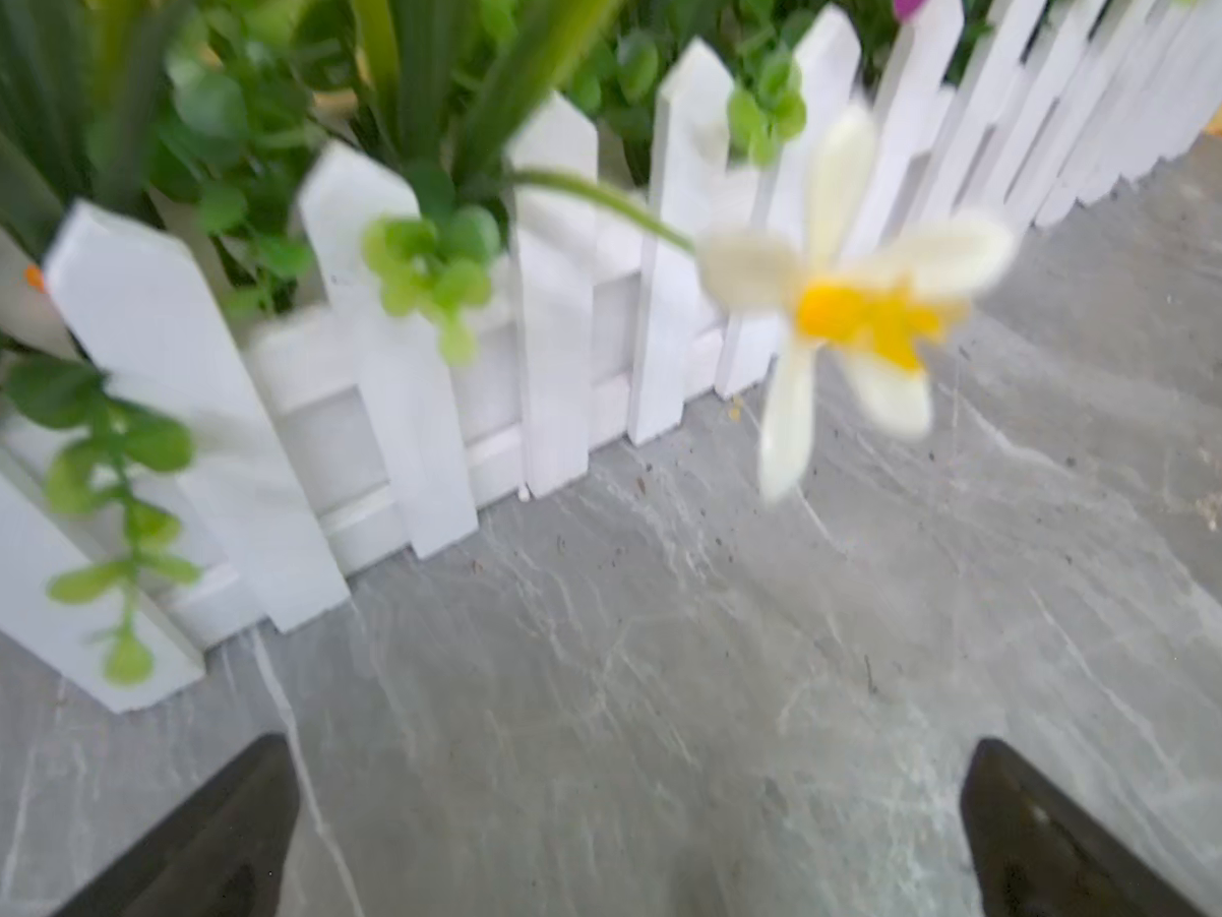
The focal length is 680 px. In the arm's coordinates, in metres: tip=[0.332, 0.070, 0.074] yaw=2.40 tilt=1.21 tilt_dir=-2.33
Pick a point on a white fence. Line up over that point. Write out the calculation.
White fence: pixel (378, 390)
Spot straight below the gripper: (601, 875)
Gap right in the image ≈ -0.051 m
Gap up in the image ≈ 0.070 m
Image right, in the arm's axes = (cos(yaw), sin(yaw)) = (cos(2.40), sin(2.40)) = (-0.737, 0.675)
Image up, in the arm's axes = (-sin(yaw), cos(yaw)) = (-0.675, -0.737)
Move = gap right * image right + gap up * image up = -0.051 * (-0.737, 0.675) + 0.070 * (-0.675, -0.737) = (-0.010, -0.086) m
Goal = tip + move = (0.332, 0.070) + (-0.010, -0.086) = (0.322, -0.016) m
Distance to move = sqrt((-0.010)^2 + (-0.086)^2) = 0.087 m
Lined up before the move (within 0.02 m)? 0.087 >= 0.02, so no
